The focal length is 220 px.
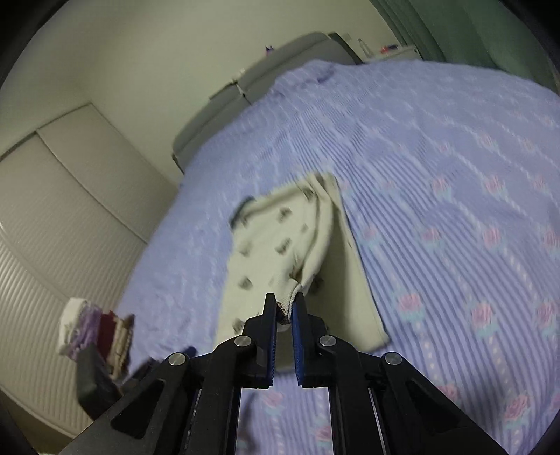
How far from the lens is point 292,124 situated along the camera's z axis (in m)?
0.592

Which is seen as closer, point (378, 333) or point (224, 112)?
point (378, 333)

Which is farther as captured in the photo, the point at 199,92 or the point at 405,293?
the point at 199,92

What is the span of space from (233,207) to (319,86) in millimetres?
774

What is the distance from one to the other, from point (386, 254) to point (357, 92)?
52.1 centimetres

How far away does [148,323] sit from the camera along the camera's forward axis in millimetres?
415

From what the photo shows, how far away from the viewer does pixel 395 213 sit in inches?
7.84

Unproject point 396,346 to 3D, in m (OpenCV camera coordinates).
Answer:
(0.085, 0.079, 0.134)

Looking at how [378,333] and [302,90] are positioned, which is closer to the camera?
[378,333]

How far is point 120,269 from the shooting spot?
4.571 ft

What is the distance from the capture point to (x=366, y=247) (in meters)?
0.202

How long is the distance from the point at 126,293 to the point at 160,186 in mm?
1718

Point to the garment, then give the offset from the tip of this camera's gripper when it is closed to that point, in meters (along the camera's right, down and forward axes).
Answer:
[277, 242], offset (-0.008, -0.035, 0.121)

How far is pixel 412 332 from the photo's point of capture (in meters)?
0.131

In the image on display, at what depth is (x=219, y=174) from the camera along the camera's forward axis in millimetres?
757

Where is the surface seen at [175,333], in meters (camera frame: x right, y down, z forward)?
(-0.185, 0.159, 0.317)

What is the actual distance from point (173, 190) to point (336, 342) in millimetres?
2587

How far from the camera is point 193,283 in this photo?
0.368 m
